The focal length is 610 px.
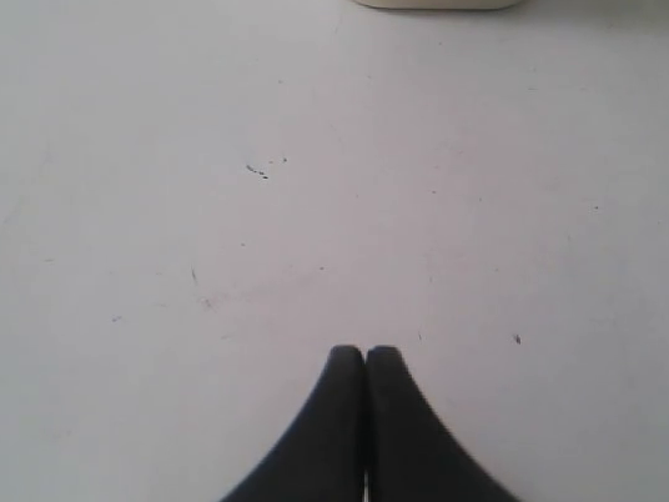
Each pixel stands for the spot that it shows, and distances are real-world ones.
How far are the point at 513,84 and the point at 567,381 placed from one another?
0.670 ft

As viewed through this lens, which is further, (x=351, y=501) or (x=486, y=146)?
(x=486, y=146)

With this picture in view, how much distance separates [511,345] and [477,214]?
7.5 cm

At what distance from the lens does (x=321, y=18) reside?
1.347 ft

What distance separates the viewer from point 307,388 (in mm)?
232

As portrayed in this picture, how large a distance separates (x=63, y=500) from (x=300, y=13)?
32.6 cm

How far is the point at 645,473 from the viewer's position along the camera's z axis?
0.217 m

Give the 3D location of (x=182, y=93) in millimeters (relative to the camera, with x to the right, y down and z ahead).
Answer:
(-86, -90, 349)

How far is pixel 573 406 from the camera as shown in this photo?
0.233 metres

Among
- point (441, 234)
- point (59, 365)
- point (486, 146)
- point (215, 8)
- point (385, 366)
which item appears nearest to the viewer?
point (385, 366)

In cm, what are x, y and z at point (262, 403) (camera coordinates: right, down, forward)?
(-2.6, 5.6, 22.8)

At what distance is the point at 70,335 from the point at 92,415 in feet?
0.120

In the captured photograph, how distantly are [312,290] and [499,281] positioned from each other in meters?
0.083

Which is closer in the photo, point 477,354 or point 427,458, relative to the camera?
point 427,458

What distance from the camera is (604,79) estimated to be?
15.04 inches

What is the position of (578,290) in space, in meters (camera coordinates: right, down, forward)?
(0.108, 0.017, 0.270)

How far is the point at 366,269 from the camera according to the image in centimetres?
27.2

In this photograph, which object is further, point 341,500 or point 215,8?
point 215,8

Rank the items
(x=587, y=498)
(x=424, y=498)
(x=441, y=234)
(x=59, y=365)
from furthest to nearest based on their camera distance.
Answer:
(x=441, y=234)
(x=59, y=365)
(x=587, y=498)
(x=424, y=498)

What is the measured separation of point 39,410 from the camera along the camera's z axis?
223 mm

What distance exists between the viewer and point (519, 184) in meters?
0.314

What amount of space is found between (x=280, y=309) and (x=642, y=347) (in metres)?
0.150

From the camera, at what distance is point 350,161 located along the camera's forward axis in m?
0.319
